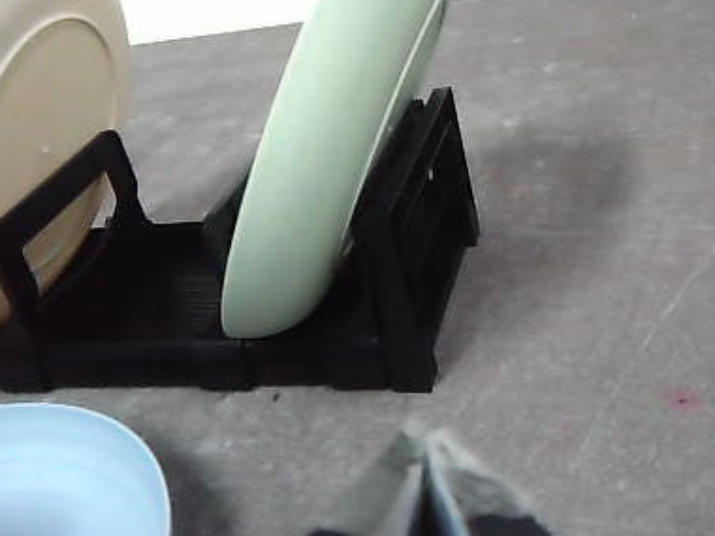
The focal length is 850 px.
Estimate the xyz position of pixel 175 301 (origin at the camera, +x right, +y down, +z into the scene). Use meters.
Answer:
(-0.088, 0.017, 0.424)

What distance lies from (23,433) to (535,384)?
19.8 centimetres

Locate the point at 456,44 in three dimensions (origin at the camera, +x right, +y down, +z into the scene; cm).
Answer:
(7.6, -17.2, 65.0)

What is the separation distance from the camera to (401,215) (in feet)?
0.997

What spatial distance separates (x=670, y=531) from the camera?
246 mm

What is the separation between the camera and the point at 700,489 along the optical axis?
255mm

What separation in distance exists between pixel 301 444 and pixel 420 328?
6.3 cm

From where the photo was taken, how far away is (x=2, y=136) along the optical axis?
1.137ft

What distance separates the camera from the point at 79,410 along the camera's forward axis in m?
0.331

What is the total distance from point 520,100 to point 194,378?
290mm

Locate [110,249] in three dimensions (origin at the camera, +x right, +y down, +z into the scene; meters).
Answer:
(-0.125, -0.009, 0.443)

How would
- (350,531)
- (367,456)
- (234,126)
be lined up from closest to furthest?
(350,531) < (367,456) < (234,126)

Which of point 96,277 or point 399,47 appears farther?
point 96,277

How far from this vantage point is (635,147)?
1.471ft

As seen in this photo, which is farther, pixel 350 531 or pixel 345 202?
pixel 345 202

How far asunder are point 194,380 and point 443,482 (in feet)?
0.882

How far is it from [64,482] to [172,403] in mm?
54

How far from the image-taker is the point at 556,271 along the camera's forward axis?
0.371 metres

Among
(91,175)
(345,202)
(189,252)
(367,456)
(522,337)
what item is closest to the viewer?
(345,202)

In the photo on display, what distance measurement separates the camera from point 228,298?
283 mm

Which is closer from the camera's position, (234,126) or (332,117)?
(332,117)

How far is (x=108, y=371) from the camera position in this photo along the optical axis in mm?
378

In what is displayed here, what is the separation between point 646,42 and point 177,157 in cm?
32.9
